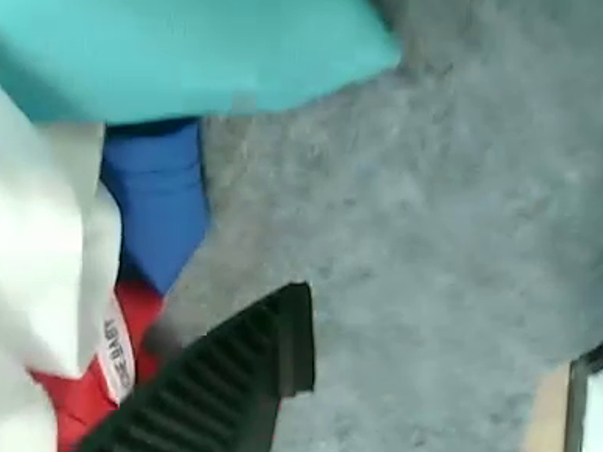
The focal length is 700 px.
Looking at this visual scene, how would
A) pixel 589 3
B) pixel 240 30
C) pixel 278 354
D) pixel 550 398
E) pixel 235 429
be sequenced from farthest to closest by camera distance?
pixel 550 398, pixel 589 3, pixel 240 30, pixel 278 354, pixel 235 429

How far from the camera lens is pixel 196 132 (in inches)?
7.57

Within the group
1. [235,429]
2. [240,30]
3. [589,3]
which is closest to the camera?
[235,429]

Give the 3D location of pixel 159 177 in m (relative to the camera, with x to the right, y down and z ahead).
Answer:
(-0.038, -0.013, 0.193)

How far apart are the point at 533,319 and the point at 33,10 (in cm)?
16.1

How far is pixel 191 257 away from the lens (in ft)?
0.71

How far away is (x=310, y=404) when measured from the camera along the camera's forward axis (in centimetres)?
23.8

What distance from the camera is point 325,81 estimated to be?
169mm

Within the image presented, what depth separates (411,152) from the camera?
19.7cm

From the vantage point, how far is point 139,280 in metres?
0.21

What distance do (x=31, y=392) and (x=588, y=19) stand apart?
0.16 metres

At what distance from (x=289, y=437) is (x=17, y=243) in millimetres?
126

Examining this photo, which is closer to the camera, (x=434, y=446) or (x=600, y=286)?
(x=600, y=286)

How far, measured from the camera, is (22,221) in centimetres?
15.2

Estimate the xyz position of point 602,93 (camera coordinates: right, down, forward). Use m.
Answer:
(0.082, -0.036, 0.186)

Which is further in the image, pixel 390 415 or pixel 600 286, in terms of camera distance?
pixel 390 415

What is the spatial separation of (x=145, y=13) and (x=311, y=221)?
0.08 metres

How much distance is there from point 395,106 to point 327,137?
21 mm

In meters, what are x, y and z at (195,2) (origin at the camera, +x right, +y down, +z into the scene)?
(-0.023, -0.048, 0.150)

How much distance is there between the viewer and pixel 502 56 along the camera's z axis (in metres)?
0.18

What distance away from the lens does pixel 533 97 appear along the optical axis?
187mm

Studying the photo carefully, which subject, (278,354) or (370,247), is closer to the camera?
(278,354)

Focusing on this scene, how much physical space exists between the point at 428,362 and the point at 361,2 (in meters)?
0.12
